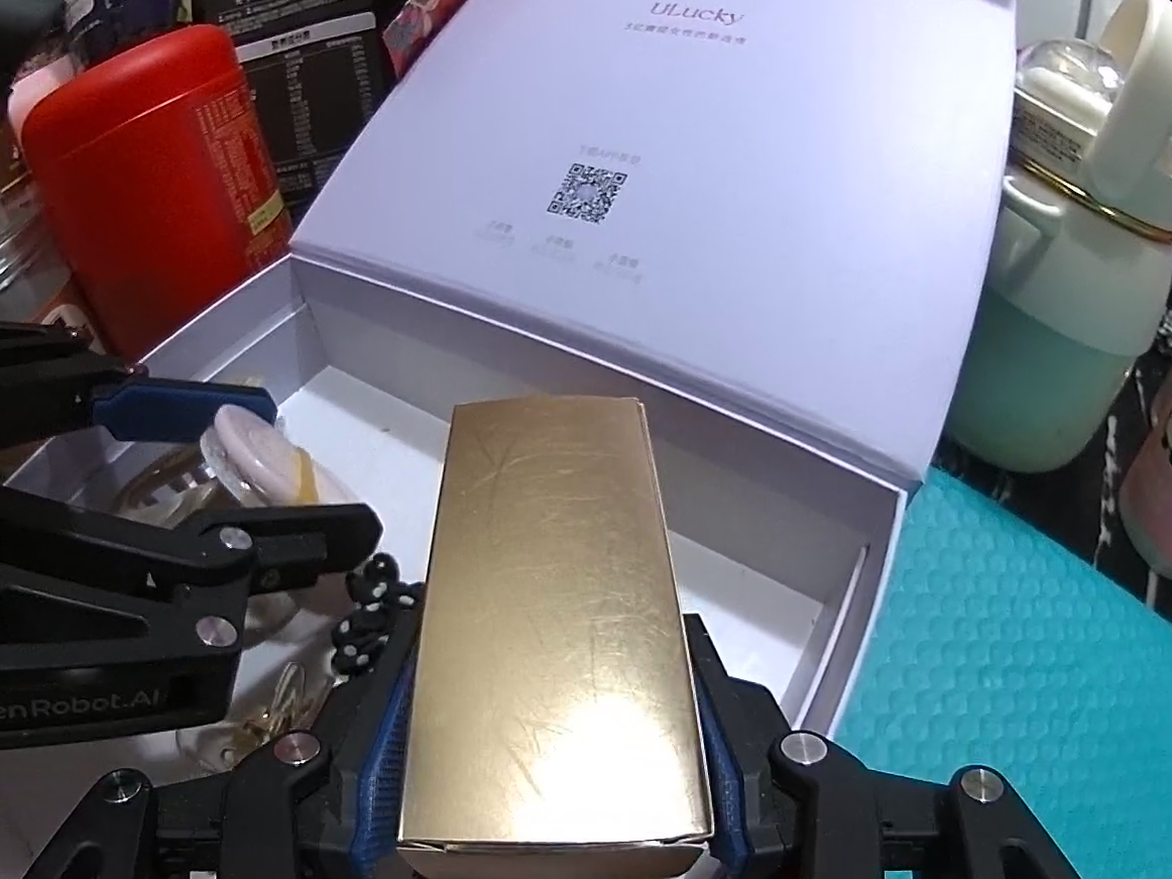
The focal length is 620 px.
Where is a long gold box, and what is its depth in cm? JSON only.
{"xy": [554, 582], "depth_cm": 9.9}
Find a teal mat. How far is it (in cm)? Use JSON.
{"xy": [1018, 734], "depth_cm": 12.8}
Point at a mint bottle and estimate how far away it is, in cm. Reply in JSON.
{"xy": [1068, 300], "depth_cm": 13.9}
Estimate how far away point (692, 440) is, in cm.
15.6
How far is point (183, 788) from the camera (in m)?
0.066
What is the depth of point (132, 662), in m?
0.072
